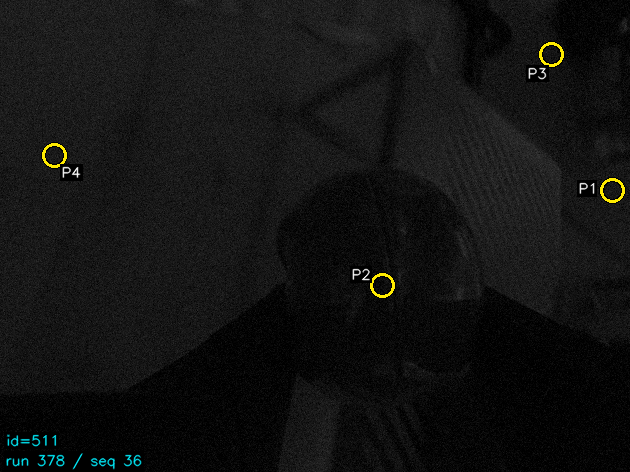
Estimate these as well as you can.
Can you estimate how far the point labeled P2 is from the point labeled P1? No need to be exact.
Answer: Around 364 centimeters.
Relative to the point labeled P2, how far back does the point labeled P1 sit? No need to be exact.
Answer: It's 290 centimeters deeper.
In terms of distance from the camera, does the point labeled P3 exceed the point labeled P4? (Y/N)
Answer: Y.
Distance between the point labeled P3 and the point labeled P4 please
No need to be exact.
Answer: The distance is about 320 centimeters.
